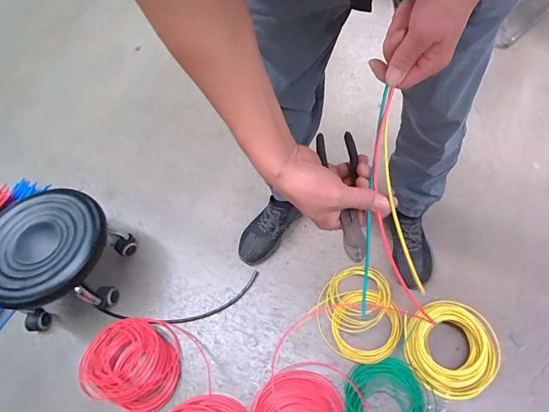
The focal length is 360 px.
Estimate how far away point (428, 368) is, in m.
0.846
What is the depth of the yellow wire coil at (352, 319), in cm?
96.7
